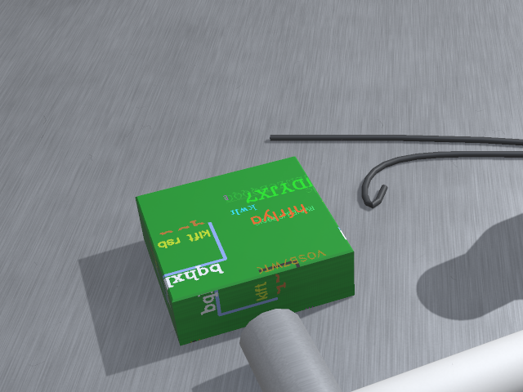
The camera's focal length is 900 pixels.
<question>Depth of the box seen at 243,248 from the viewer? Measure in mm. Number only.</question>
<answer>383</answer>
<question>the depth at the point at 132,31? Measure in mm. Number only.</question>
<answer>599</answer>
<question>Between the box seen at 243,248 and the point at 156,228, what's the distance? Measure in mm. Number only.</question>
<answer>42</answer>
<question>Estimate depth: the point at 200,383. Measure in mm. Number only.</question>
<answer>363</answer>
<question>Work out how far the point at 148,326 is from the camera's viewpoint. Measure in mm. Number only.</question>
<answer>389</answer>
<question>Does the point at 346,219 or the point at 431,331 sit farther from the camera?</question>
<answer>point at 346,219</answer>
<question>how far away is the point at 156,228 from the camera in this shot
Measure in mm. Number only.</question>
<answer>397</answer>
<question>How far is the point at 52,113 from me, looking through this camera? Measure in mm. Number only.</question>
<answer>527</answer>
